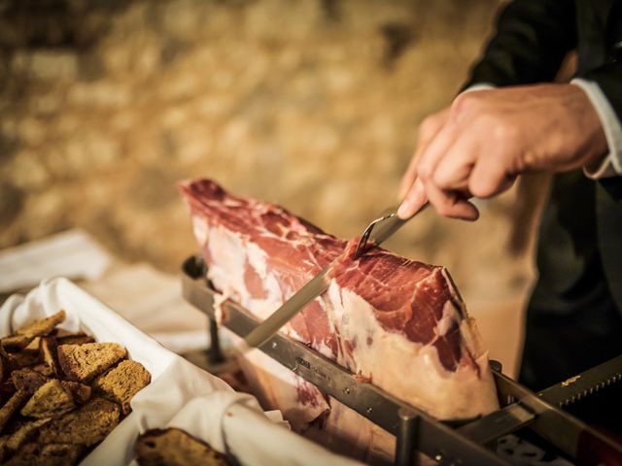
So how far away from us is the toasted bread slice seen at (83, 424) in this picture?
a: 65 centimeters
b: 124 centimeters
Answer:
a: 65 centimeters
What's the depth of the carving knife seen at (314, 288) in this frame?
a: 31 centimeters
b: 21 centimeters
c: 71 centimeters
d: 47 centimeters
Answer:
c: 71 centimeters
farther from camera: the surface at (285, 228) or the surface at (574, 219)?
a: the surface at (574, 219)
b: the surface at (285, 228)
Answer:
a: the surface at (574, 219)
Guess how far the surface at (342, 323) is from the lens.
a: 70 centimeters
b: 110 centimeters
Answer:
a: 70 centimeters
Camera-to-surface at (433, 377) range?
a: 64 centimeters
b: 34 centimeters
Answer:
a: 64 centimeters
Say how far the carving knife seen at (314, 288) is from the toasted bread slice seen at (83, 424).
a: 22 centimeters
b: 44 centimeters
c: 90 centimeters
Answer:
a: 22 centimeters
